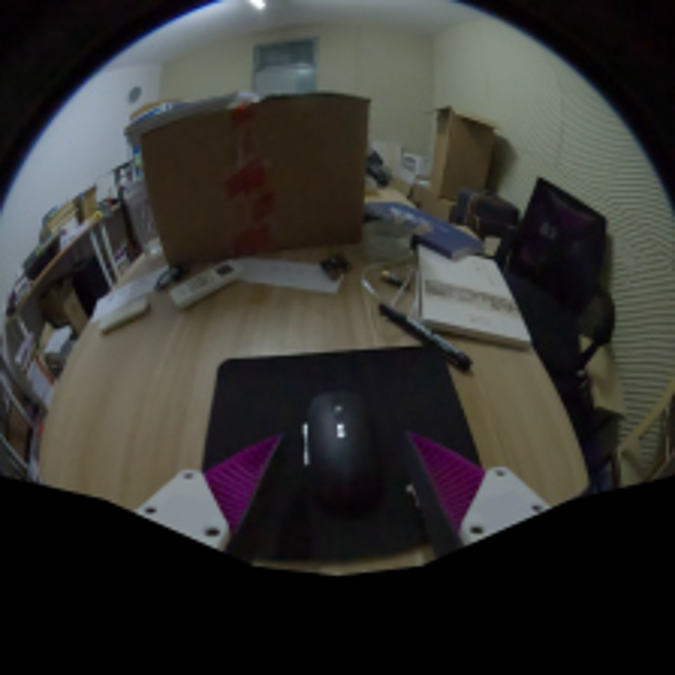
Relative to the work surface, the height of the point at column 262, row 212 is 8.8 cm.
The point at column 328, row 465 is 4.7 cm above the work surface.
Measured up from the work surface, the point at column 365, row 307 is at 0.0 cm.
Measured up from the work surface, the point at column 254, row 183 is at 14.6 cm.
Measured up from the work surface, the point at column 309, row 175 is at 15.0 cm.
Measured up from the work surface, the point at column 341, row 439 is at 5.2 cm.
